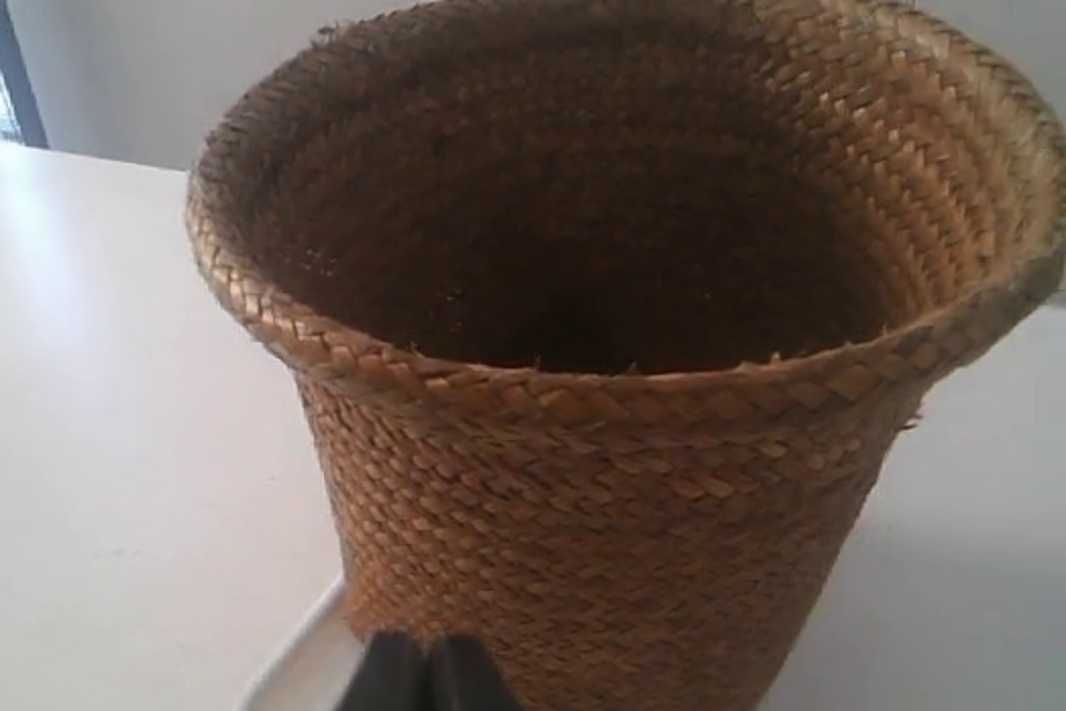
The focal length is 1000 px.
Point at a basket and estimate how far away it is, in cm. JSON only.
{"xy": [610, 276], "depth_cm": 47.2}
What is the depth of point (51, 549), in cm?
50.8
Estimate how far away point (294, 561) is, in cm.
49.4
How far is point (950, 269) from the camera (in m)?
0.313
